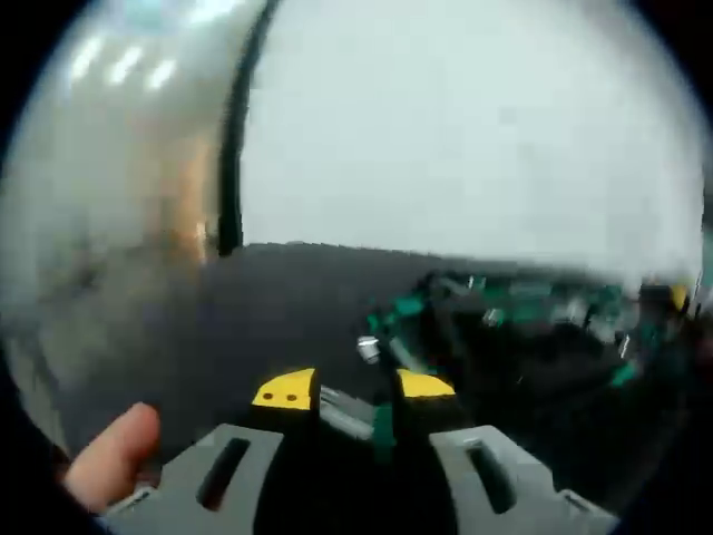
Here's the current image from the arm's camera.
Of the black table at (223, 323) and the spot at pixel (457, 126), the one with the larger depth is the spot at pixel (457, 126).
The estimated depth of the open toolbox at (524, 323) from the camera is 0.234 m.
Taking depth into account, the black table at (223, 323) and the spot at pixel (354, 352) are 0.174 m apart.
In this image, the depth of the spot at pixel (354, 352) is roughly 0.235 m.
